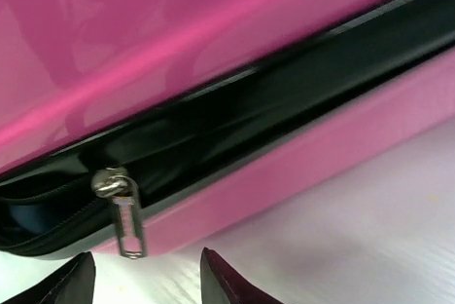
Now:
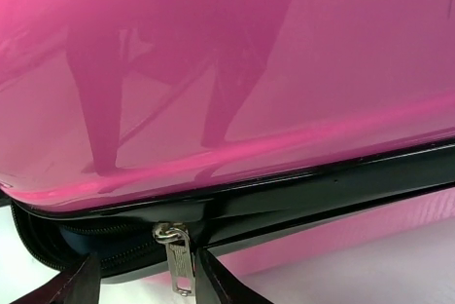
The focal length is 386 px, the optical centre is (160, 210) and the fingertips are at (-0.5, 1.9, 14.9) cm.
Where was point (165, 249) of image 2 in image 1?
[108, 205]
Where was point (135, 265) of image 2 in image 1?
[81, 232]
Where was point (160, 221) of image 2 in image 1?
[100, 167]
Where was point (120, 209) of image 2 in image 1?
[53, 159]
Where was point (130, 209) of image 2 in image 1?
[64, 156]
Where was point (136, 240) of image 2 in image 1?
[78, 199]
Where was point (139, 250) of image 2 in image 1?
[83, 213]
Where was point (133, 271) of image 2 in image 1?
[80, 240]
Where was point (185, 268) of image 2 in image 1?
[133, 226]
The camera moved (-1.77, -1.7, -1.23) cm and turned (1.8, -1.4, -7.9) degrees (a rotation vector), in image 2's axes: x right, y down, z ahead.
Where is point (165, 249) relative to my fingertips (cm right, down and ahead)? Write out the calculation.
In image 1: (108, 205)
Lens distortion: small
Without the rotation = (108, 205) rotated by (-1.8, 1.4, 7.9) degrees = (118, 211)
Disparity in x = 118 - 165 = -47 px
Pixels from centre = 118 - 160 = -42 px
Depth = (focal length · move right - pixels from centre · move ahead) / disparity = (386 · (-1.77) - (-42) · (-1.23)) / (-47) = (-683.22 - 51.66) / (-47) = -734.88 / (-47) = 15.6 cm
Right of the camera = (x - centre x) · depth / focal length = (165 - 160) · 15.6 / 386 = 0.2 cm
Down from the camera = (y - centre y) · depth / focal length = (249 - 210) · 15.6 / 386 = 1.6 cm
From the fingertips = (right, down, depth) - fingertips = (0.2, 1.6, 15.6) - (-0.5, 1.9, 14.9) = (0.7, -0.3, 0.7) cm
Would the fingertips close on that exact spot? maybe
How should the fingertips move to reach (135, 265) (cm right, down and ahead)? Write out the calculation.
In image 1: (81, 232)
Lens distortion: small
Without the rotation = (81, 232) rotated by (-1.8, 1.4, 7.9) degrees = (88, 234)
Disparity in x = 88 - 135 = -47 px
Pixels from centre = 88 - 160 = -72 px
Depth = (focal length · move right - pixels from centre · move ahead) / disparity = (386 · (-1.77) - (-72) · (-1.23)) / (-47) = (-683.22 - 88.56) / (-47) = -771.78 / (-47) = 16.4 cm
Right of the camera = (x - centre x) · depth / focal length = (135 - 160) · 16.4 / 386 = -1.1 cm
Down from the camera = (y - centre y) · depth / focal length = (265 - 210) · 16.4 / 386 = 2.3 cm
From the fingertips = (right, down, depth) - fingertips = (-1.1, 2.3, 16.4) - (-0.5, 1.9, 14.9) = (-0.6, 0.4, 1.5) cm
Would the fingertips close on that exact spot? maybe
